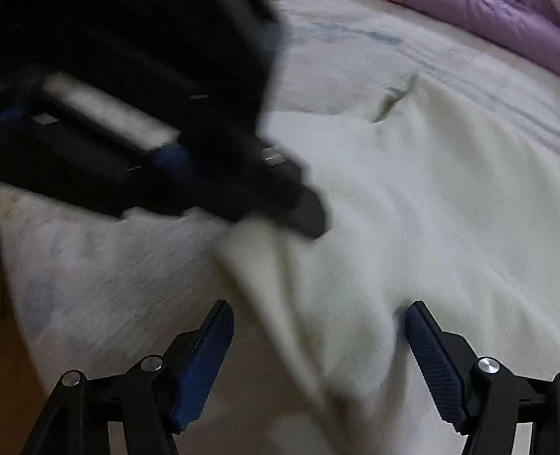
The distance from the camera to the spot at [249, 333] comes out to 17 centimetres.
The distance from the camera to the white garment near [440, 213] comes out to 20 centimetres.
The distance from the camera to the quilt near [488, 12] comes out to 43 centimetres.
The distance from the camera to the spot at [546, 174] comes out to 21 centimetres.
The distance from the camera to the spot at [427, 187] comes out to 22 centimetres.
The distance from the camera to the spot at [265, 438] comes out to 14 centimetres.
The distance from the spot at [265, 438] to the spot at [427, 187] is 21 centimetres.
The camera sees the spot at [275, 425] at a depth of 14 centimetres.
